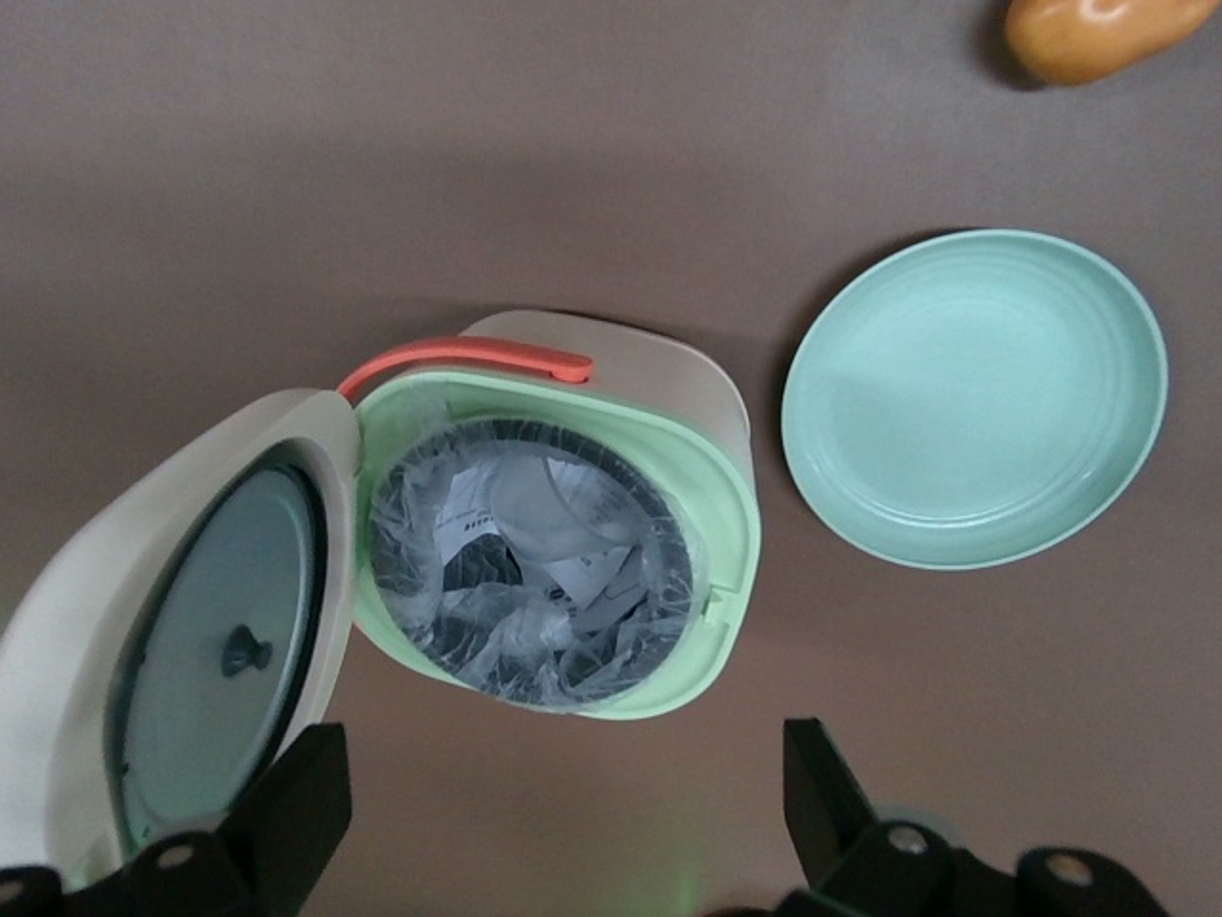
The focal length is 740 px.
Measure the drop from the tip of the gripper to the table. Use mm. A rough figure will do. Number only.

315

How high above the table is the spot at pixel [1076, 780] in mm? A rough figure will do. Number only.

0

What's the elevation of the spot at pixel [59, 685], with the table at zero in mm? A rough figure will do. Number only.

318

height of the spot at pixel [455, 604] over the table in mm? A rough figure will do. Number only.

180

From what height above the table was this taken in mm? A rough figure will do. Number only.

431

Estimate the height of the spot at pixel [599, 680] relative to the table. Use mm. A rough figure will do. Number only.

182

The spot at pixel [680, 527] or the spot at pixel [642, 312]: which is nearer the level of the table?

spot at pixel [642, 312]

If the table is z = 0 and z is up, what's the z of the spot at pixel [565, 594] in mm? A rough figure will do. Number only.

175

